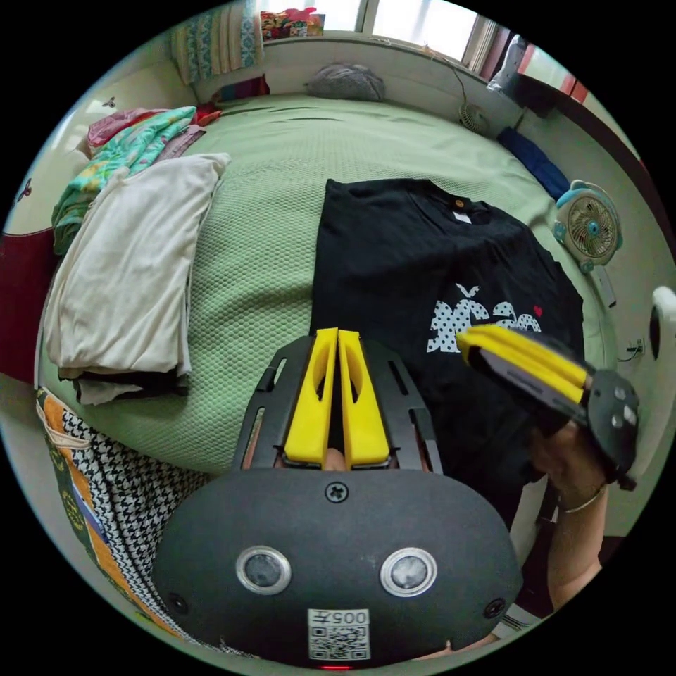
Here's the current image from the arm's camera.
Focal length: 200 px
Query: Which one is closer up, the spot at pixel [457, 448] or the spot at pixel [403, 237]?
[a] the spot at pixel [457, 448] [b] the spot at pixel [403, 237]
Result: [a]
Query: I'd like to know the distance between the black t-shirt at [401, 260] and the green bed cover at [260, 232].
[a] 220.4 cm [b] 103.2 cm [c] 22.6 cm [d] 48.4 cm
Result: [c]
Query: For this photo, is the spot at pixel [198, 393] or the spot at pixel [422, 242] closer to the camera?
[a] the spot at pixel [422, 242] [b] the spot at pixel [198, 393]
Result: [b]
